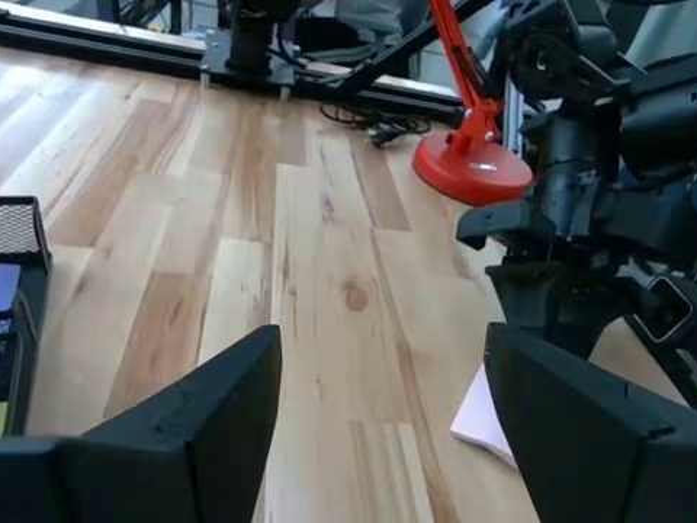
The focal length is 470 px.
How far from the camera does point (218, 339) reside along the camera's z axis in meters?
0.31

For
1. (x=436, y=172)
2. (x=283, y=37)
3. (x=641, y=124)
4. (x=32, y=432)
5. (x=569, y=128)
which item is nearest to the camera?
(x=32, y=432)

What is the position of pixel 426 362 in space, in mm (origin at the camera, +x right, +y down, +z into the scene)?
(55, 71, 332)

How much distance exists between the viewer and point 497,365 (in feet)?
0.33

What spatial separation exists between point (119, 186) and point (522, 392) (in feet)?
1.35

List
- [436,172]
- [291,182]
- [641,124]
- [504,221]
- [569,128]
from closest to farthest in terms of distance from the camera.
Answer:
[504,221] → [641,124] → [569,128] → [291,182] → [436,172]

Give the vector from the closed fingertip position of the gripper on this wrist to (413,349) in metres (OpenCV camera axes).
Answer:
(0.036, 0.043, 0.230)

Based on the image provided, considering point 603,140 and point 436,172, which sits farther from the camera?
point 436,172

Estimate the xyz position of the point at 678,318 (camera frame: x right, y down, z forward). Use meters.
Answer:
(0.263, 0.046, 0.371)

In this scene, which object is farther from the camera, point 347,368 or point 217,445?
point 347,368

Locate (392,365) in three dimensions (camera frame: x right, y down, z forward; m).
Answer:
(0.030, 0.071, 0.323)

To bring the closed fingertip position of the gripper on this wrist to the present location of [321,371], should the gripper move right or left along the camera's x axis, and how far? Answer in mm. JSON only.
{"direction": "left", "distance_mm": 28}

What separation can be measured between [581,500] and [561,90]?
1.094 ft

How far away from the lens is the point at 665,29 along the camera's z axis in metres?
2.46

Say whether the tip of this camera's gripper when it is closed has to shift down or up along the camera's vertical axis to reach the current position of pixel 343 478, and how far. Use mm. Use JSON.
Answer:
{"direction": "down", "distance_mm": 98}

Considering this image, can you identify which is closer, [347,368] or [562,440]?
[562,440]

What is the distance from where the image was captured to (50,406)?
248mm

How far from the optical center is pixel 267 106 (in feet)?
2.04

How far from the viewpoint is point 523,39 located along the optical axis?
341 millimetres

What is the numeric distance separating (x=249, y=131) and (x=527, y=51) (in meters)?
0.33

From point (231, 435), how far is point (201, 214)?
36.2 cm

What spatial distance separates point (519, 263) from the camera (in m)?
0.31

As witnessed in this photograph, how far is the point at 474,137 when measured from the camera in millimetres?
546

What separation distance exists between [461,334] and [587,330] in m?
0.09

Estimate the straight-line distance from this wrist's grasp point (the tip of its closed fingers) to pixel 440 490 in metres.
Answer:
0.19

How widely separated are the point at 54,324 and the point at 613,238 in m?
0.35

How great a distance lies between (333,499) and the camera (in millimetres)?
244
